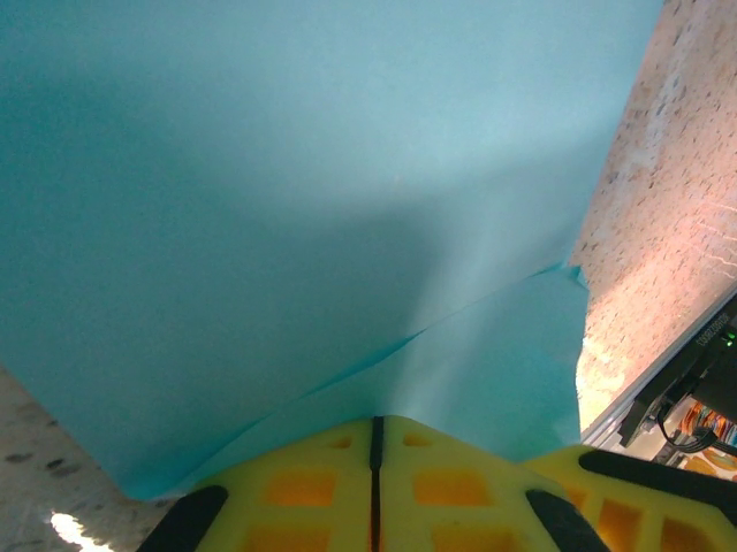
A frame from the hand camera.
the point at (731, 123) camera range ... 14.2 cm
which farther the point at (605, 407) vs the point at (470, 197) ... the point at (605, 407)
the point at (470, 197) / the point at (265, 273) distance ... 3.7 cm
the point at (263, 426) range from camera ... 7.0 cm
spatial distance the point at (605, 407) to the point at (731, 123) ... 17.0 cm
